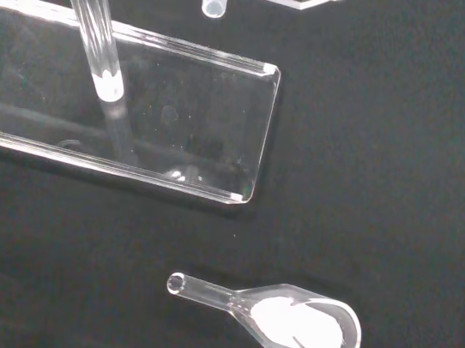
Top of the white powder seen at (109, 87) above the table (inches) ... 1.3
